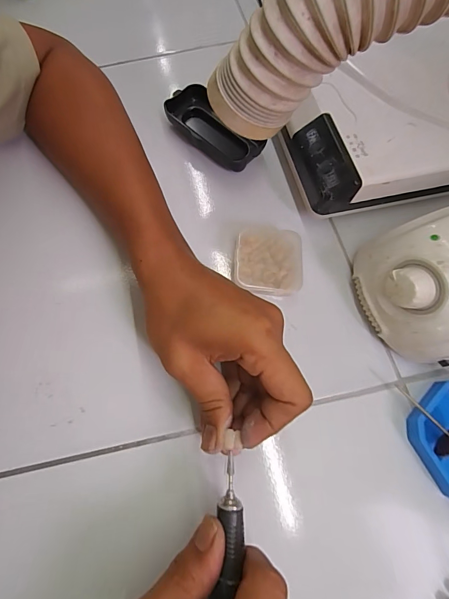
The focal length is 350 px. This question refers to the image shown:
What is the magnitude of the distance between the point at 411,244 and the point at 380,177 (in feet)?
0.180

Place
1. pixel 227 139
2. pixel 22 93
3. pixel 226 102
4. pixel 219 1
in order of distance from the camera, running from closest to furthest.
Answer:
pixel 226 102 < pixel 22 93 < pixel 227 139 < pixel 219 1

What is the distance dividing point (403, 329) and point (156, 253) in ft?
0.614

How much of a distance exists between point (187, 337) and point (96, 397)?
0.355 feet

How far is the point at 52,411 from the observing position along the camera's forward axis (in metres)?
0.278

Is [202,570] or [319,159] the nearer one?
[202,570]

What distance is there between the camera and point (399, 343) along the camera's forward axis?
0.948 ft

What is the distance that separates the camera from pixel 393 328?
11.28 inches

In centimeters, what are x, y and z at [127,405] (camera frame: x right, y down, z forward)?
(-7.8, 8.0, 28.4)

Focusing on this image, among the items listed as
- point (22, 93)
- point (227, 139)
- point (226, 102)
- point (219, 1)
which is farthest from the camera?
point (219, 1)

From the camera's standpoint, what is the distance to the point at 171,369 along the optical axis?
0.241 m

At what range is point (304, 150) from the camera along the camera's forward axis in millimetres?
296

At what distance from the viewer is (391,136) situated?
0.282m

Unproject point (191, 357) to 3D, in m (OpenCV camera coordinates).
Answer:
(-0.024, 0.036, 0.238)

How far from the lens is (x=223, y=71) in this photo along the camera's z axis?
206 millimetres

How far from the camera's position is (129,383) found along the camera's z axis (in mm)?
287

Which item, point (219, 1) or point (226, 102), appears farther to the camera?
point (219, 1)

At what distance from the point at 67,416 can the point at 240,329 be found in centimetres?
16.1

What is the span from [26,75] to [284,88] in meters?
0.225

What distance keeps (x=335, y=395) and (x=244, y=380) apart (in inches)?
3.07

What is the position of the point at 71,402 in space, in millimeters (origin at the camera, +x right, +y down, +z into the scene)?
(-123, 79, 281)

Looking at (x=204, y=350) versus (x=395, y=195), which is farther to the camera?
(x=395, y=195)

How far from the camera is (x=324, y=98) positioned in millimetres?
285
